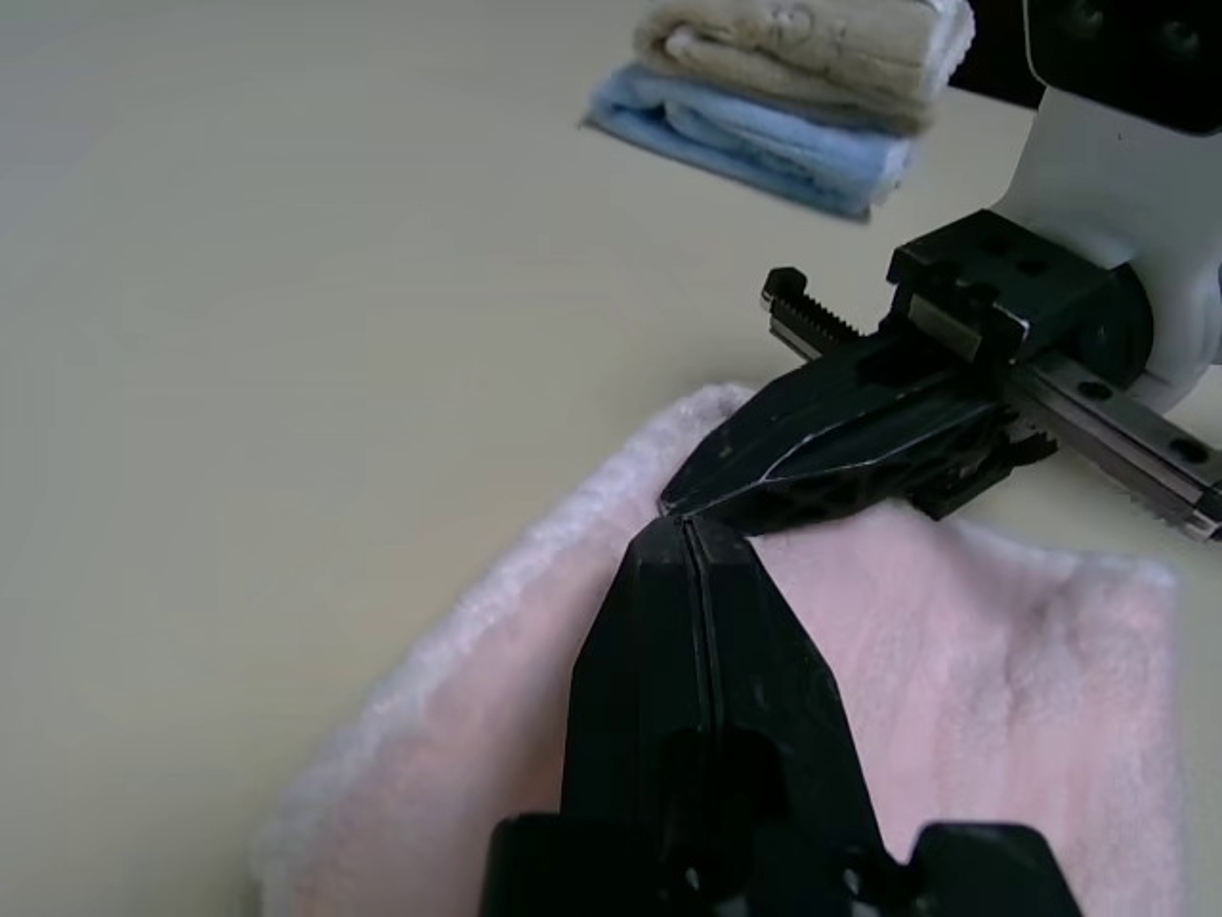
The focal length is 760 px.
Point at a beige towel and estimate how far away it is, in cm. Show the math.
Pixel: (860, 62)
Endpoints: (648, 66), (957, 66)
Span in the image = 957 − 648 = 309 px
Actual span ≈ 15.8 cm
Depth = focal length × actual span ÷ span in the image = 760 × 15.8 ÷ 309 = 38.9 cm
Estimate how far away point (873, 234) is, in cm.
39.0
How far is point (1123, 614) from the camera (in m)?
0.177
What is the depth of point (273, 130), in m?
0.375
